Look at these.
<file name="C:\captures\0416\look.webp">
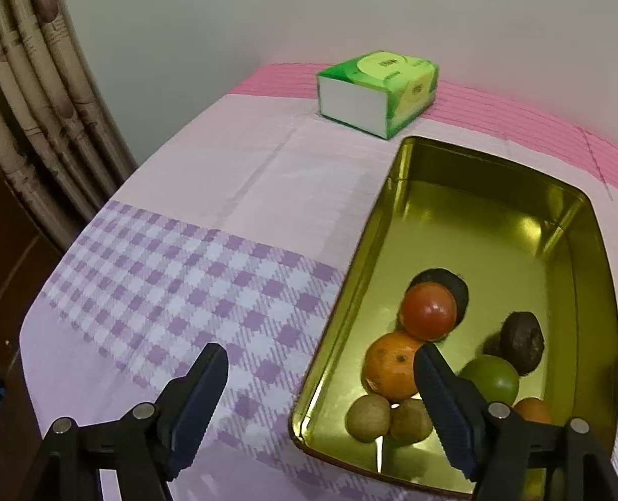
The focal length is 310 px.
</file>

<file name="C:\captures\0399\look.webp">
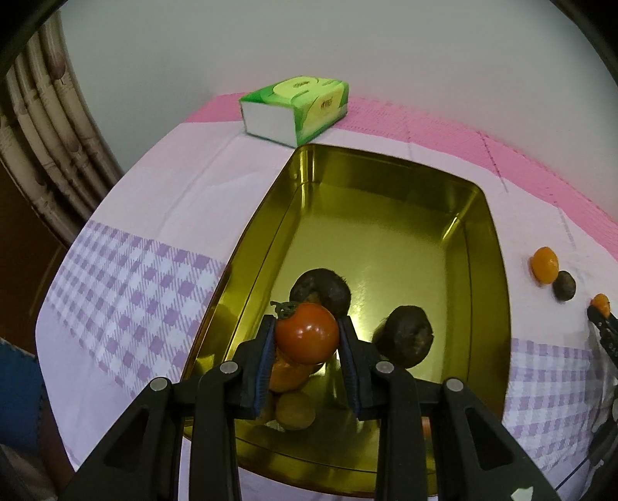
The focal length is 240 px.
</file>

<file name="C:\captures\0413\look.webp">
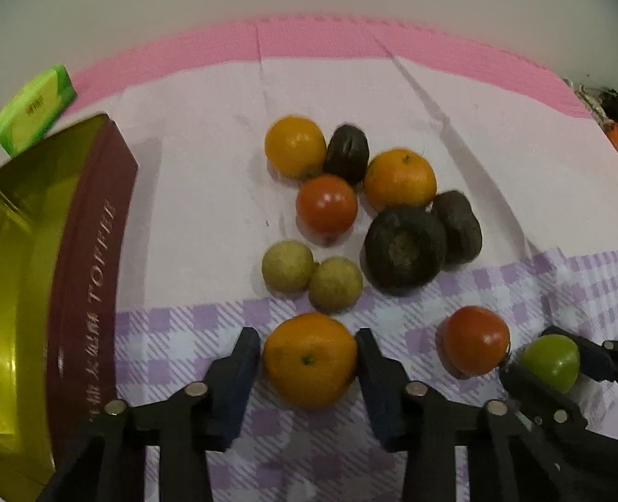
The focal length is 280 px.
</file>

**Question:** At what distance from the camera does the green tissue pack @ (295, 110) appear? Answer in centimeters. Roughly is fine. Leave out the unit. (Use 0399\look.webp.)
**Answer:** 23

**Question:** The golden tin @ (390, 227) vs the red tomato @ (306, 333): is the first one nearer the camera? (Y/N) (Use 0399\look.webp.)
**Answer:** N

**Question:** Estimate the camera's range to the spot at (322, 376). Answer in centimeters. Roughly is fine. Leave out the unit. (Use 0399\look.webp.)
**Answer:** 14

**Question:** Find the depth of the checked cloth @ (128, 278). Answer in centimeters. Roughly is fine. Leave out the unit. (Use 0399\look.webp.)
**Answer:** 18

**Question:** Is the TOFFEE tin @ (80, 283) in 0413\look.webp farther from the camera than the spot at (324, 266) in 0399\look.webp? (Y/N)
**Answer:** N

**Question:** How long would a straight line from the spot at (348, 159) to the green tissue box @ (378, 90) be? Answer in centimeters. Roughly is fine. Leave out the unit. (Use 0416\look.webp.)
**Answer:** 8

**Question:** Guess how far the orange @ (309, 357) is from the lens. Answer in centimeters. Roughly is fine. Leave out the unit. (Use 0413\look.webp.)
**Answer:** 10

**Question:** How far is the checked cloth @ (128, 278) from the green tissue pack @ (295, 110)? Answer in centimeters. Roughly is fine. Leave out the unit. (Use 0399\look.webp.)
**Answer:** 25

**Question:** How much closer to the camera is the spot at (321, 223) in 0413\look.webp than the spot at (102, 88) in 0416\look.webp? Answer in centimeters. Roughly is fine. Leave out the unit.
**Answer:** 60

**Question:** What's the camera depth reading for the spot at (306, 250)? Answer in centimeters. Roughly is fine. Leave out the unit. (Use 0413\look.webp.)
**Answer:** 13

